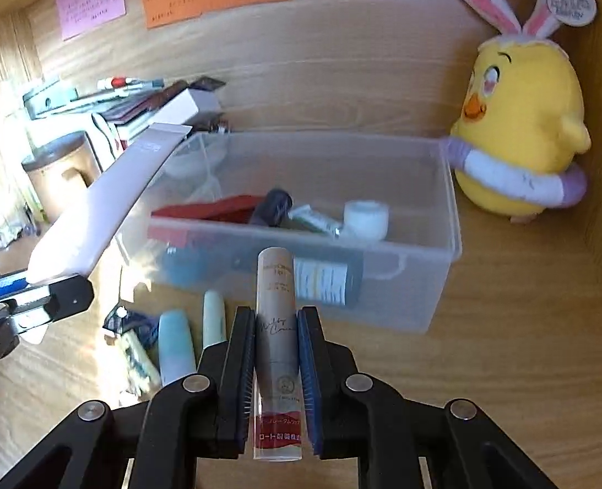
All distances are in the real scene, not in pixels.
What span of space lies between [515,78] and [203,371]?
298 millimetres

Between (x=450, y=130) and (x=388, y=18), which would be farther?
(x=450, y=130)

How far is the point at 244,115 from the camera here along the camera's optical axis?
1.415 feet

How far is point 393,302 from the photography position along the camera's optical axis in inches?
8.06

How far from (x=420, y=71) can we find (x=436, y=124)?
0.070 metres

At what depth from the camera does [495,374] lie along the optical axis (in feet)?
0.593

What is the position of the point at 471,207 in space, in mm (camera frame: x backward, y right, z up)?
(-321, 177, 37)

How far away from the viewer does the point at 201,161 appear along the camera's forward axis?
36.1 cm

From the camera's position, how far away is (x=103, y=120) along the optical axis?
33.9 cm

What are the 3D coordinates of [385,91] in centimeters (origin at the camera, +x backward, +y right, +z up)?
(-37.5, 10.5, 18.3)

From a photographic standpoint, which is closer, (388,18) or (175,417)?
(175,417)

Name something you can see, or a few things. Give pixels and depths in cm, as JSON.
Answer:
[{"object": "red box", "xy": [218, 208], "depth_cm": 29.5}, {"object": "dark bottle", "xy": [323, 277], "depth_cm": 20.9}, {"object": "pale blue tube", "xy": [177, 343], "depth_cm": 21.3}, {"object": "pale green stick", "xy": [213, 315], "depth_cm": 23.0}, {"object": "slim beige stick", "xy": [276, 288], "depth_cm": 12.7}, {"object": "bin", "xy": [452, 211], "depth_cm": 19.6}]

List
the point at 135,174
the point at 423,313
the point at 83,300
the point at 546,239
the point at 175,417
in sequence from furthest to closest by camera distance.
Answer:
the point at 546,239, the point at 423,313, the point at 135,174, the point at 83,300, the point at 175,417

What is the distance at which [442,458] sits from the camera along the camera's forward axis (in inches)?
2.43

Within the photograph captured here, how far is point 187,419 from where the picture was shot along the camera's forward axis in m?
0.066

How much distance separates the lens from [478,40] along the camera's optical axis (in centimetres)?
30.3

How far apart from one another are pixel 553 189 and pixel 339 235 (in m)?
0.182

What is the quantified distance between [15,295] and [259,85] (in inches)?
14.98
